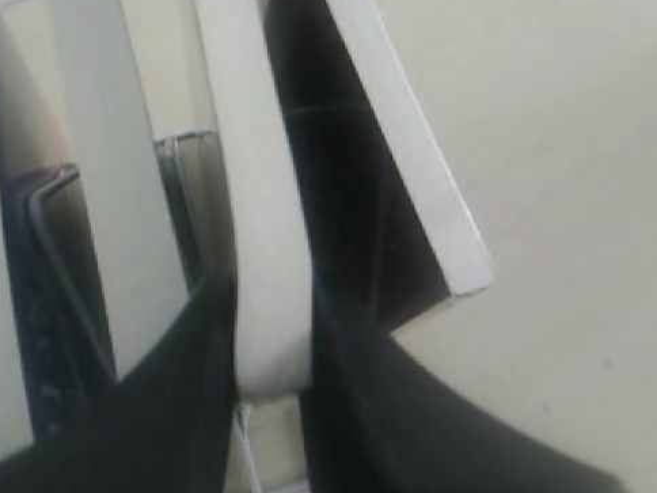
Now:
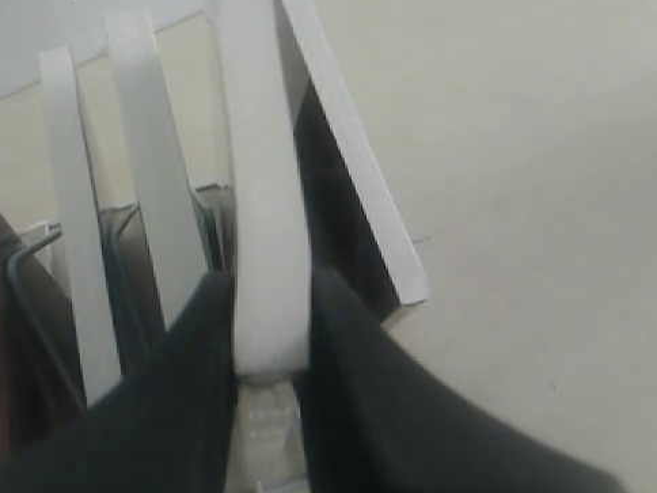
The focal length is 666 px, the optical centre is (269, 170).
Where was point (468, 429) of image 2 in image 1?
on the gripper
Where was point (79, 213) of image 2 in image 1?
out of view
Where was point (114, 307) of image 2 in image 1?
[26, 311]
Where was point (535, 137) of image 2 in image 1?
[581, 68]
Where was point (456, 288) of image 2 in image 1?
[488, 249]
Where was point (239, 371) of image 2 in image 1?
on the gripper
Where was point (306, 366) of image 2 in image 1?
on the gripper
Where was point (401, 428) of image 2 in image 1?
on the gripper
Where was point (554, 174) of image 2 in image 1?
[604, 111]
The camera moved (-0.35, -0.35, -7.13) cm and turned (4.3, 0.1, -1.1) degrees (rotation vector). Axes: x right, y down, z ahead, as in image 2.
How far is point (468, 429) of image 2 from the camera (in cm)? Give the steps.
Match in image 1: it moves with the camera, so can't triangulate
Depth by eye ≈ 6.8 cm
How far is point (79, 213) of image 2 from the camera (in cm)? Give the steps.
Match in image 1: out of view, so can't triangulate
Depth by eye ≈ 21.7 cm
